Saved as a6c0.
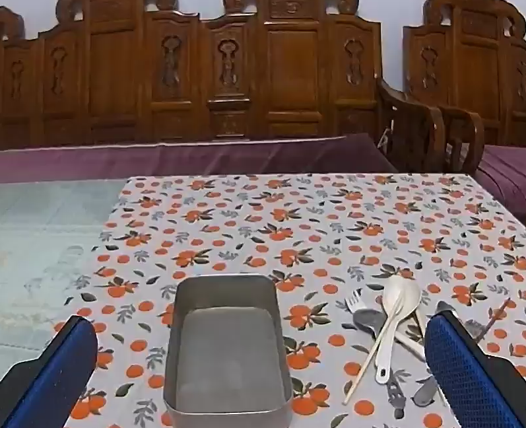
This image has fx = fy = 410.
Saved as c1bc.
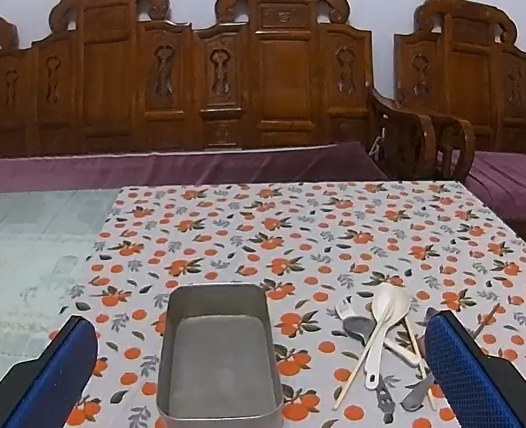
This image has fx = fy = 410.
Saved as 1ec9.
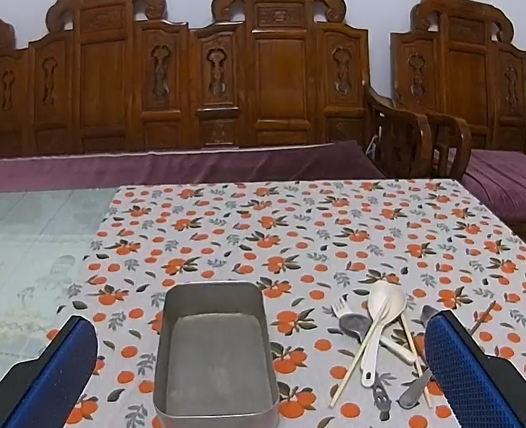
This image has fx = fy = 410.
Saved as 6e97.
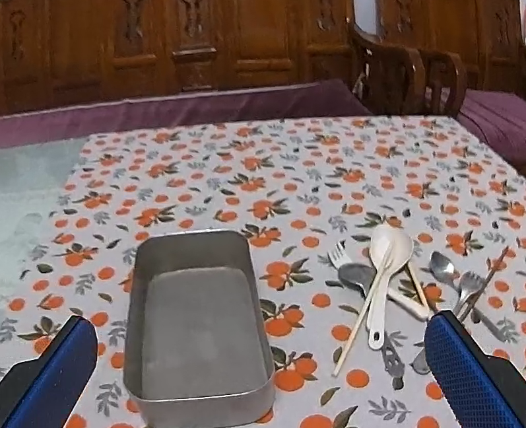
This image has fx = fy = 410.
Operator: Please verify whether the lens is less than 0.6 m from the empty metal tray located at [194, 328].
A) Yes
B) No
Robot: A
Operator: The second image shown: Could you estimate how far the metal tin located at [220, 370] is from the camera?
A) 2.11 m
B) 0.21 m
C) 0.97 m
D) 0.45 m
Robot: D
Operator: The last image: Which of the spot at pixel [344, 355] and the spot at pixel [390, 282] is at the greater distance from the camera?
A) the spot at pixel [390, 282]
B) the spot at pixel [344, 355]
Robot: A
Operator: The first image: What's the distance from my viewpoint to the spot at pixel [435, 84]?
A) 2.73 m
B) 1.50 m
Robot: B
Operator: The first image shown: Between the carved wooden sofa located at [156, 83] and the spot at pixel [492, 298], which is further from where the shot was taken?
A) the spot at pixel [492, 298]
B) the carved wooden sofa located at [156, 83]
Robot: B
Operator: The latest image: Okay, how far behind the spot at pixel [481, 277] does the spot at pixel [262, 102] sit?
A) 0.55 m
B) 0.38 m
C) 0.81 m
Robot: C
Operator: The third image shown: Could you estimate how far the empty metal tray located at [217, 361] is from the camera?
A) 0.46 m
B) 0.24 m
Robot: A
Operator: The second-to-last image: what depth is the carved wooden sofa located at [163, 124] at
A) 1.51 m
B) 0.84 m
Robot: A
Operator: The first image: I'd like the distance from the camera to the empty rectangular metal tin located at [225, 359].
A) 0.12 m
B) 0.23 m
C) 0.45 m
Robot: C
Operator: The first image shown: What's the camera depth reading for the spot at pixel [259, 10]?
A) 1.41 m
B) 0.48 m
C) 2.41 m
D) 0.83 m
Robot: A
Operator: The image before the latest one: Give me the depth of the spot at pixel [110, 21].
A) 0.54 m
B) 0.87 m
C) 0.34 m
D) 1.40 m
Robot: D
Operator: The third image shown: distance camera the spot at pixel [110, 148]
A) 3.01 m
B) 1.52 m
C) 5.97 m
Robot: B
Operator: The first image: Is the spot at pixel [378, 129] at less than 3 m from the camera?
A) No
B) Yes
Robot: B
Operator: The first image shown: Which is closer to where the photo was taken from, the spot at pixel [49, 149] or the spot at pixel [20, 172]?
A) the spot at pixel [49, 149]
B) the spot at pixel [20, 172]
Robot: B
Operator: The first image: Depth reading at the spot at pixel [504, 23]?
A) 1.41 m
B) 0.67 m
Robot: A
